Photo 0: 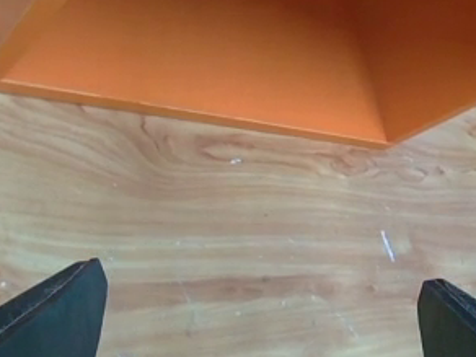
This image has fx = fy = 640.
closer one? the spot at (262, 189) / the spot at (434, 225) The spot at (262, 189).
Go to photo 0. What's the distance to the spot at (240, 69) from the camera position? 44.5cm.
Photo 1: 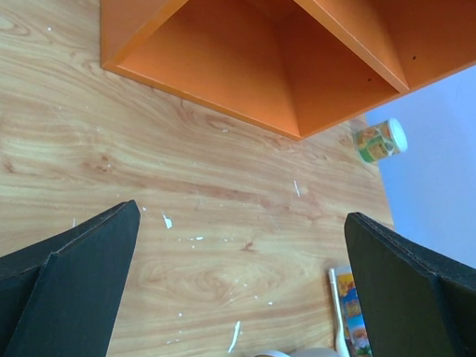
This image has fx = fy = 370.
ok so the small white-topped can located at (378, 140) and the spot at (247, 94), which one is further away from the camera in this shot The small white-topped can located at (378, 140).
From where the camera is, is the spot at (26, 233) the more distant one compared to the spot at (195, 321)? No.
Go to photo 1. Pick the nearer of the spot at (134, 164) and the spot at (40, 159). The spot at (40, 159).
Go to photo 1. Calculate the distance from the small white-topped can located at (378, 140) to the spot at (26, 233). 67.5cm.
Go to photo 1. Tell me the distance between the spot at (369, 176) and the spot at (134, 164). 58.7cm.
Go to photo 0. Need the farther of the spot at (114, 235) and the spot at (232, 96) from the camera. The spot at (232, 96).
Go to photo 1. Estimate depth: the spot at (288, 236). 49.8cm.
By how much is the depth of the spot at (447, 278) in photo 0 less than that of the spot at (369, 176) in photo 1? 25.0cm.
